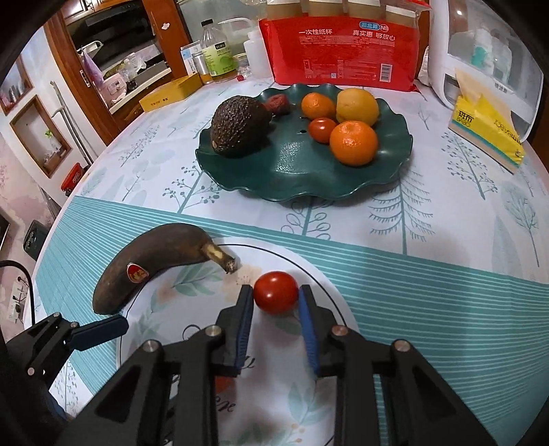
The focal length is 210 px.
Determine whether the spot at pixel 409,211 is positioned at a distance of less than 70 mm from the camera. No.
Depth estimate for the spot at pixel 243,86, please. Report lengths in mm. Approximately 375 mm.
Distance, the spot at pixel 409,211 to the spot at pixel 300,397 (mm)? Approximately 165 mm.
